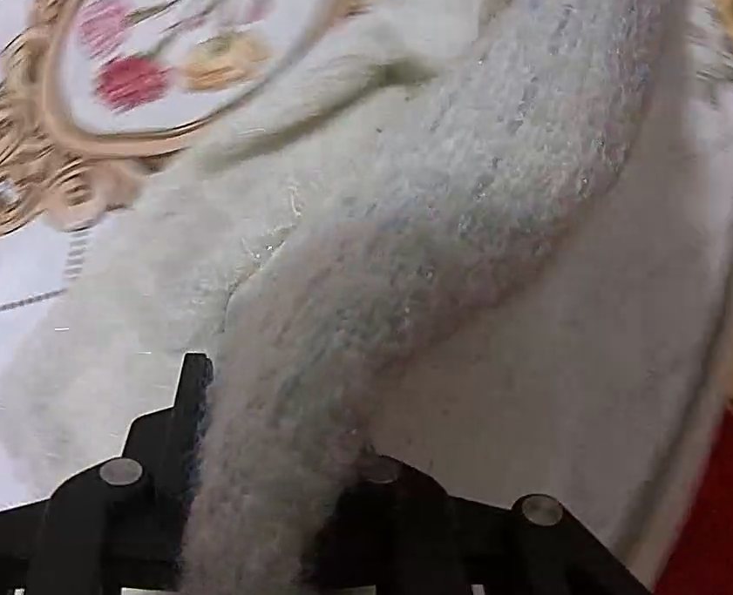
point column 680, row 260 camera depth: 25.1 centimetres
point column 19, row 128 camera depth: 22.8 centimetres
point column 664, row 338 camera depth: 24.3 centimetres
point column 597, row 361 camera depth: 22.7 centimetres
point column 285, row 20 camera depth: 26.5 centimetres
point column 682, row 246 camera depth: 25.3 centimetres
